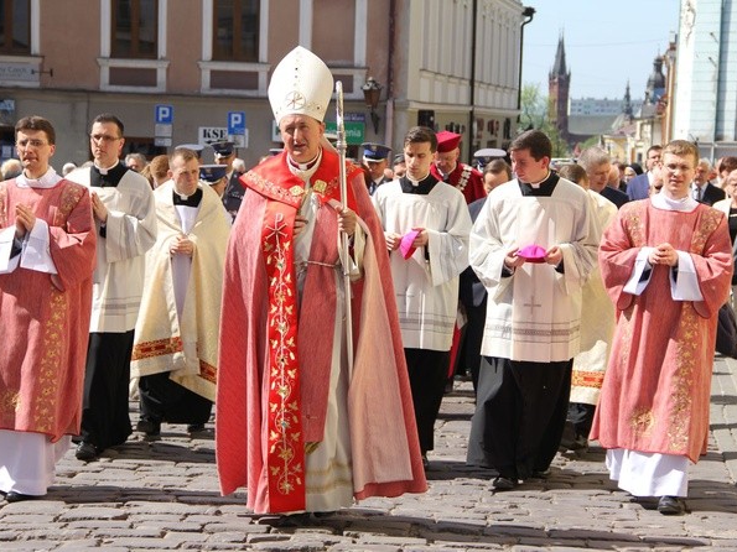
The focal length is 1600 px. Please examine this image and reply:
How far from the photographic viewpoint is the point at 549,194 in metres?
8.90

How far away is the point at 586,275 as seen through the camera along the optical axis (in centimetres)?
890

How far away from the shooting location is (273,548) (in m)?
7.13

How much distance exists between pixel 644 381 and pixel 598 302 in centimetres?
186

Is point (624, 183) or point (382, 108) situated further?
point (382, 108)

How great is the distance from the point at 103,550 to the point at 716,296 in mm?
3386

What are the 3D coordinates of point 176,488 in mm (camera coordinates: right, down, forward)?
(-1025, 1134, 8559)

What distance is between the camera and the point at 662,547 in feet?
24.6

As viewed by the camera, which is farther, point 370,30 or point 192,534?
point 370,30

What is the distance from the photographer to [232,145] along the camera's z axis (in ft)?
49.2

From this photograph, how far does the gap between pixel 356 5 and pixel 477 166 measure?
17940 millimetres

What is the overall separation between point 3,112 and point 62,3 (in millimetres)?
2418

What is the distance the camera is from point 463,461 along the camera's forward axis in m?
9.73

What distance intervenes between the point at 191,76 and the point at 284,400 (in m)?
24.3

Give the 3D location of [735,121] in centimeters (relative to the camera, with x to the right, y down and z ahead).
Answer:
(1099, -462, 4813)

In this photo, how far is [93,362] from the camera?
381 inches

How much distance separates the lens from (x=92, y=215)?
860 cm

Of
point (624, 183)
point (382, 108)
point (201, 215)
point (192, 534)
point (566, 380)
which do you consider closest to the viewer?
point (192, 534)

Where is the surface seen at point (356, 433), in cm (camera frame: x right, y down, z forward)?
(-6, 74, 752)

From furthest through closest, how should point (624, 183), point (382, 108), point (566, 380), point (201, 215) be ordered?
point (382, 108) > point (624, 183) > point (201, 215) > point (566, 380)

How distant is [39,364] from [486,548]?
100 inches

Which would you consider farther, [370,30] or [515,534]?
[370,30]

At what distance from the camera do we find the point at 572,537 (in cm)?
764
